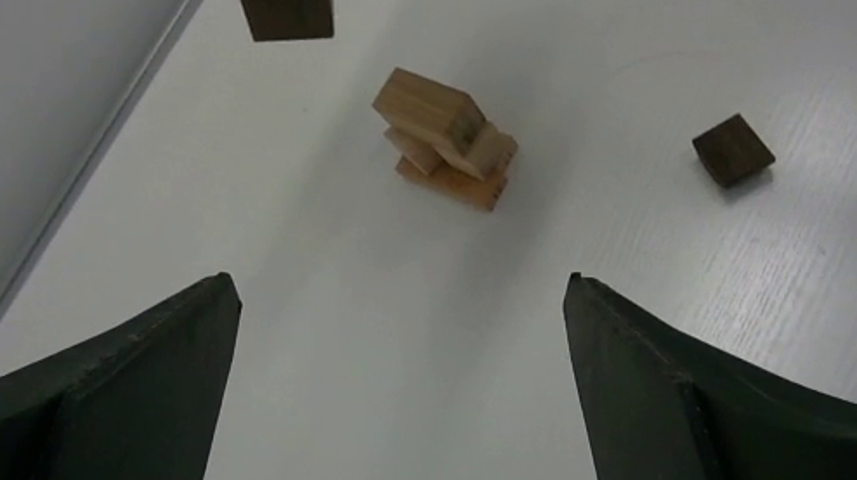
Looking at the image, is the skewed top cube at pixel (434, 113) to the left or to the right of the gripper's fingertips?
right
What should the robot do to move the skewed top cube at pixel (434, 113) to where the tan wood block at pixel (418, 153) is? Give the distances along the camera's left/right, up/down and forward/back. (in mm) Count left and down and forward as positive.
10, 20, 42
